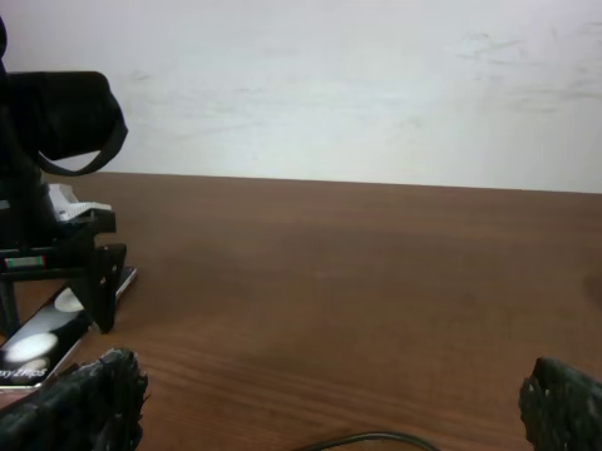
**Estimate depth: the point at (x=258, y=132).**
It's roughly 667 millimetres from the lens.

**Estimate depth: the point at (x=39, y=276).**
It's roughly 331 millimetres from the lens.

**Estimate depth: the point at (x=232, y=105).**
It's roughly 662 millimetres from the lens.

